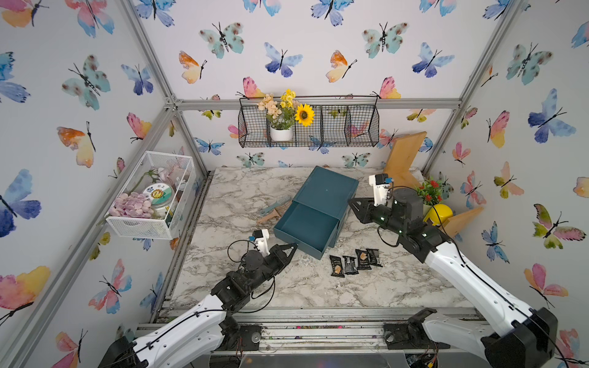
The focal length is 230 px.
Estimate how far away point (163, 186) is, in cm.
68.3
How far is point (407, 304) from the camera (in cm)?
82.2
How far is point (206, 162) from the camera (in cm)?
121.1
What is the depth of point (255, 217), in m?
1.048
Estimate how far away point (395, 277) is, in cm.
88.6
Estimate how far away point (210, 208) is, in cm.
108.7
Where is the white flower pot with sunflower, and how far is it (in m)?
(286, 110), 0.875 m
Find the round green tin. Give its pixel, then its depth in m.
(161, 194), 0.665 m
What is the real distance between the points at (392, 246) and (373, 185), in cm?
17.4
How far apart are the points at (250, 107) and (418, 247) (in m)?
0.790
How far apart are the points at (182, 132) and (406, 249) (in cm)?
100.5
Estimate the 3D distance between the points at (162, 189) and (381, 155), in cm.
95.6
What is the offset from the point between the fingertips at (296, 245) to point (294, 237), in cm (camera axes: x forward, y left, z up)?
-2.7, 0.5, 3.1
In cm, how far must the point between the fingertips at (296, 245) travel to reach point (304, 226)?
7.5
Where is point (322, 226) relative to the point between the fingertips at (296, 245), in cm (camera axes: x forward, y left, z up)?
3.3, -8.9, 5.9
